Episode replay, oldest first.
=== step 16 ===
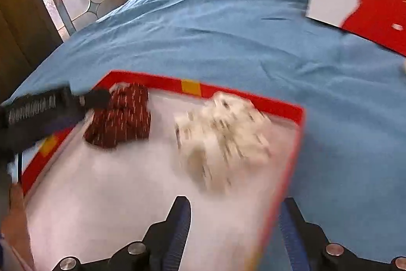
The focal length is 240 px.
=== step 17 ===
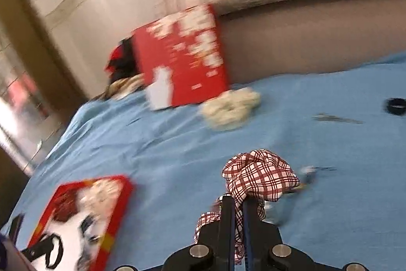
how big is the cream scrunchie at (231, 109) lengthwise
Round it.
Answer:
5 in
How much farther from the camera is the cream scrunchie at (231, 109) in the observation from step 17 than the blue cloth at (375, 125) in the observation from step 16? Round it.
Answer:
10 in
